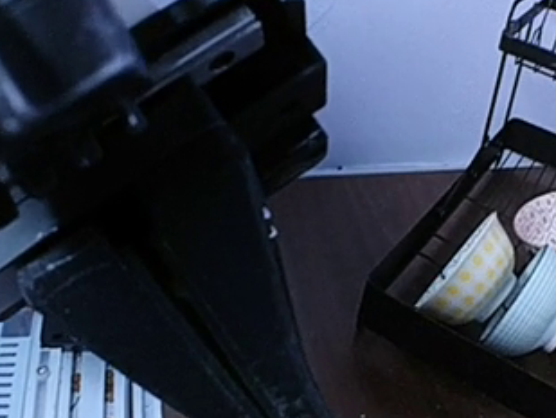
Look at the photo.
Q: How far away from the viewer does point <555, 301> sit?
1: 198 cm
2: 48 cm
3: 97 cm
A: 2
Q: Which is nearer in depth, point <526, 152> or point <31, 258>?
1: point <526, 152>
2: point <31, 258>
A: 2
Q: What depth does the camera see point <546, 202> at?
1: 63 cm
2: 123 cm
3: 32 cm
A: 1
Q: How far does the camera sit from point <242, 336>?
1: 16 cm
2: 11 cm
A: 2
